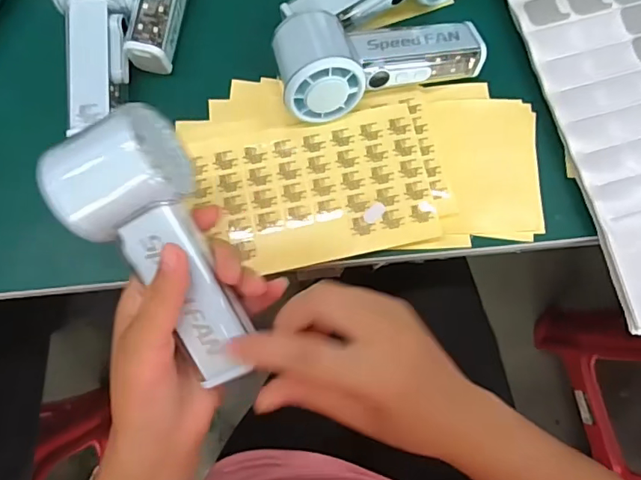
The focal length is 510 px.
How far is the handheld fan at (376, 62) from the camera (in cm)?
36.4
